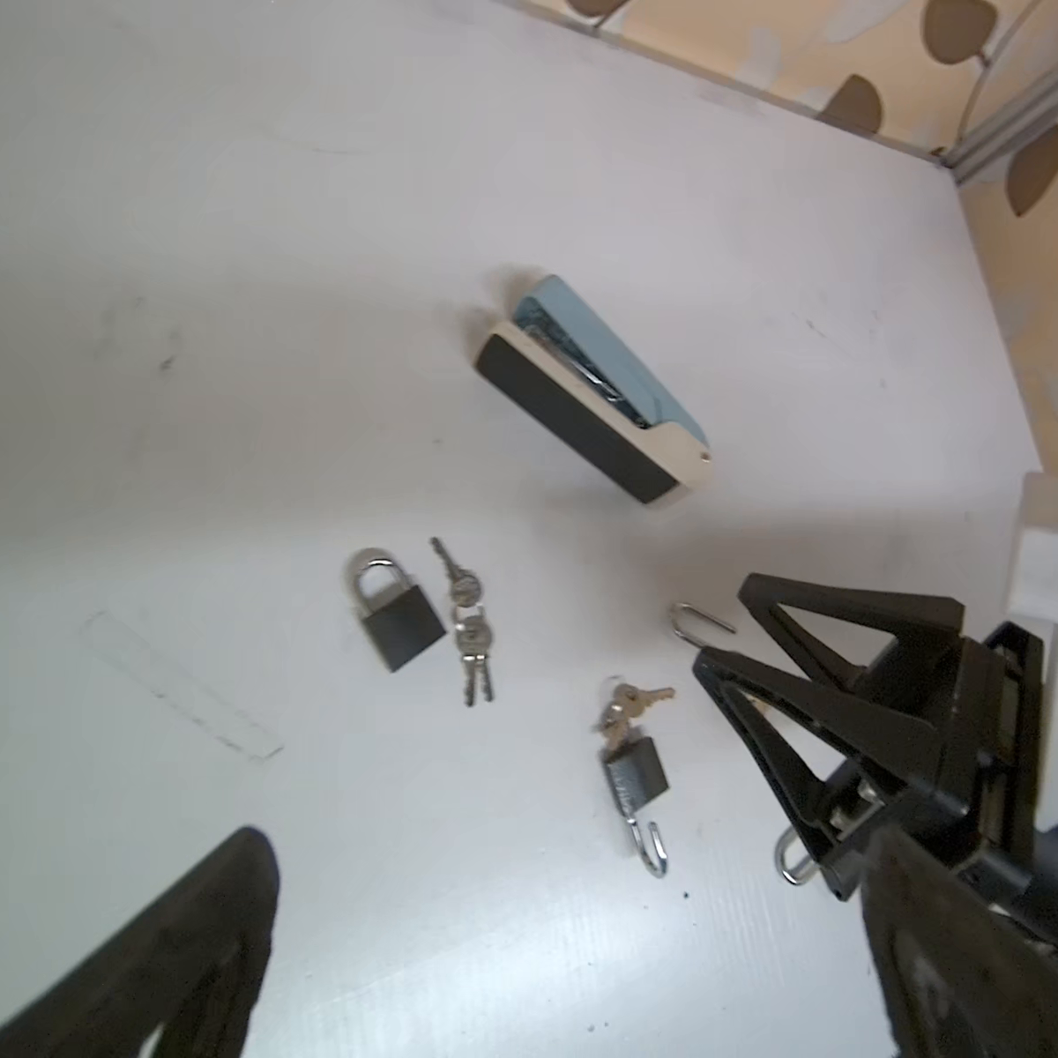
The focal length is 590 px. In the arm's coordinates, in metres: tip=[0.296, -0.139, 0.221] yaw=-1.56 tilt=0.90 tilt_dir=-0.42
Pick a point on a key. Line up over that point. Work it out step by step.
Key: at (629, 706)
Spot straight below the gripper: (353, 788)
Error right in the picture ≈ 0.147 m
Error up in the picture ≈ 0.036 m
Picture right, in the arm's axes = (cos(yaw), sin(yaw)) = (cos(-1.56), sin(-1.56)) = (0.011, -1.000)
Picture up, in the arm's axes = (-sin(yaw), cos(yaw)) = (1.000, 0.011)
Move = error right · picture right + error up · picture up = 0.147 · (0.011, -1.000) + 0.036 · (1.000, 0.011) = (0.038, -0.147) m
Target = tip + move = (0.296, -0.139) + (0.038, -0.147) = (0.334, -0.286) m
Distance to move = √(0.038² + (-0.147)²) = 0.152 m
Already lined up (within 0.02 m)? 0.152 ≥ 0.02, so no
